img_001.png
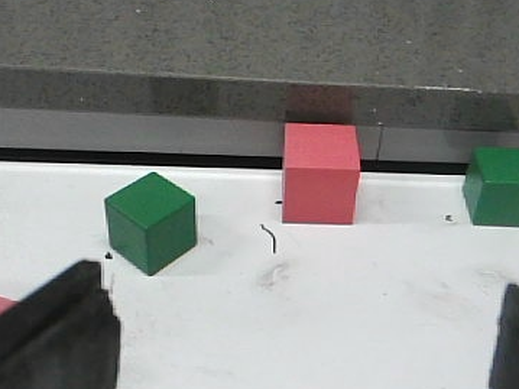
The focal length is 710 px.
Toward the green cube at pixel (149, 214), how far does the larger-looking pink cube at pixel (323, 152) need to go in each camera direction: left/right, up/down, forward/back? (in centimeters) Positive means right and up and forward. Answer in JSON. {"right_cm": -12.4, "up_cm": -4.5, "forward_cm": -5.5}
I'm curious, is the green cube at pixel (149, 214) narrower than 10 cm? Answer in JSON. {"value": true}
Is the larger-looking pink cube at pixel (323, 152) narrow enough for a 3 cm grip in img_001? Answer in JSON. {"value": false}
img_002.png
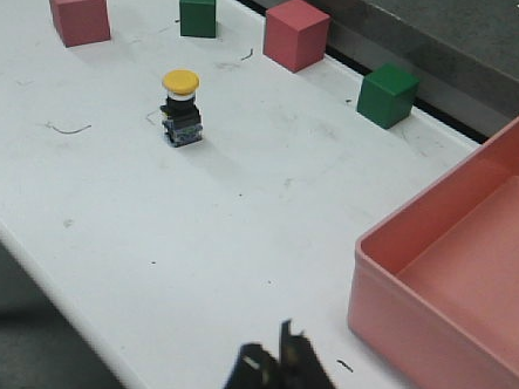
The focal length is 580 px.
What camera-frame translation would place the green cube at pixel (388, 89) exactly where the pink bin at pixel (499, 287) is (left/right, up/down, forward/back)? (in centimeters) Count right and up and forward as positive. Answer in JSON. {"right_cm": 7.7, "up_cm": -21.2, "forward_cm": -12.1}
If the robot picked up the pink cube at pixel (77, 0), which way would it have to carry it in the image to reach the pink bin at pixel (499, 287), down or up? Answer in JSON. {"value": "down"}
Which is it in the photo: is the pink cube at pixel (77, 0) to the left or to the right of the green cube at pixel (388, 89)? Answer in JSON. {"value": "left"}
